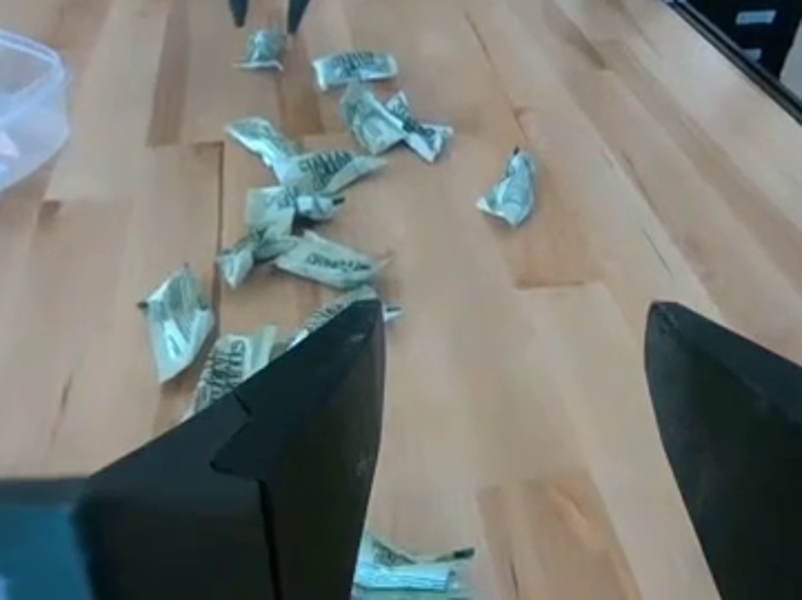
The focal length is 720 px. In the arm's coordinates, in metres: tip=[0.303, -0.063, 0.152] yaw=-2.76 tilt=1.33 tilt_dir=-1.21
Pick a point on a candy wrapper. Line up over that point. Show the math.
Candy wrapper: at (507, 201)
Going straight down, the gripper lands: below the picture
Error right in the picture ≈ 0.026 m
Error up in the picture ≈ 0.230 m
Picture right, in the arm's axes = (cos(yaw), sin(yaw)) = (cos(-2.76), sin(-2.76)) = (-0.928, -0.372)
Picture up, in the arm's axes = (-sin(yaw), cos(yaw)) = (0.372, -0.928)
Move = error right * picture right + error up * picture up = 0.026 * (-0.928, -0.372) + 0.230 * (0.372, -0.928) = (0.061, -0.223) m
Goal = tip + move = (0.303, -0.063) + (0.061, -0.223) = (0.364, -0.286) m
Distance to move = sqrt(0.061^2 + (-0.223)^2) = 0.231 m
Lined up before moving (within 0.02 m)? 0.231 >= 0.02, so no
